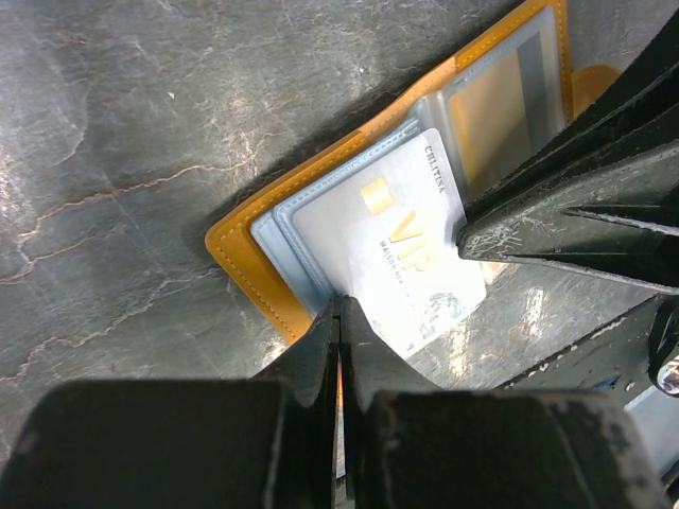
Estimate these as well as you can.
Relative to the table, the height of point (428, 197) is 0.6 inches.
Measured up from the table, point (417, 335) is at 0.6 inches.
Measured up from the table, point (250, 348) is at 0.0 inches.
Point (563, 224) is 1.8 inches above the table.
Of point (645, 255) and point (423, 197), point (423, 197) is lower.
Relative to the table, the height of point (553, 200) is 1.8 inches.
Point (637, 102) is 2.0 inches above the table.
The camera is 4.8 inches above the table.
